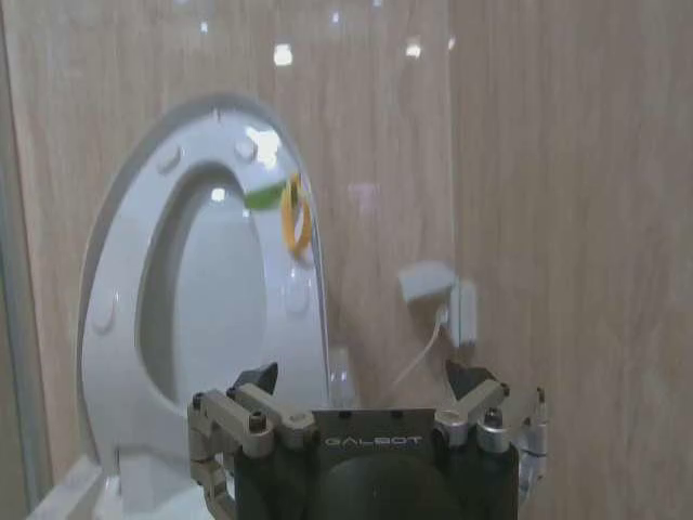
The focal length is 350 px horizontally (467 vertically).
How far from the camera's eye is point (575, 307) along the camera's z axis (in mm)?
395

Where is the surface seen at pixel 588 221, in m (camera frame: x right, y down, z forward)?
(0.256, -0.035, 0.370)

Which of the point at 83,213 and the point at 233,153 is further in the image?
the point at 83,213

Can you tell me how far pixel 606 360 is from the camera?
348 millimetres

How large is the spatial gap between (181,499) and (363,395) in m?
0.44

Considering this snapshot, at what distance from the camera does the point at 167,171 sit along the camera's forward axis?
1.829 feet

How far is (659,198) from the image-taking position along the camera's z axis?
11.25 inches

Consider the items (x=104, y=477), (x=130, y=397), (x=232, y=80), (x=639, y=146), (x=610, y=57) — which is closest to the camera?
(x=639, y=146)

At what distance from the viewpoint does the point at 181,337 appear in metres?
0.58

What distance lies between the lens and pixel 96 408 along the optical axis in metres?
0.52

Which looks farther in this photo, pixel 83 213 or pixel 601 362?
pixel 83 213

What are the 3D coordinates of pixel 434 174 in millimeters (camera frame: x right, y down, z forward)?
(206, -161, 834)

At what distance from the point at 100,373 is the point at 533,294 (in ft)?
2.05

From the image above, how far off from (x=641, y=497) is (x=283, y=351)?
1.333ft

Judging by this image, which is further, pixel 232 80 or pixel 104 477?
pixel 232 80

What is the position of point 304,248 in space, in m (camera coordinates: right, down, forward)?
(-0.063, -0.018, 0.510)

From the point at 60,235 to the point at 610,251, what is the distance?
1.10m

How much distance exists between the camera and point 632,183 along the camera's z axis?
1.024 ft

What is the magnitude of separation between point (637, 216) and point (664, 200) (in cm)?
2.7

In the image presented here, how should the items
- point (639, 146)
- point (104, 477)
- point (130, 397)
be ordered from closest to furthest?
point (639, 146)
point (130, 397)
point (104, 477)

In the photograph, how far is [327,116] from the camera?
82.7cm

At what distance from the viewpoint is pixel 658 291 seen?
11.35 inches

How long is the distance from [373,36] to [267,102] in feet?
0.89
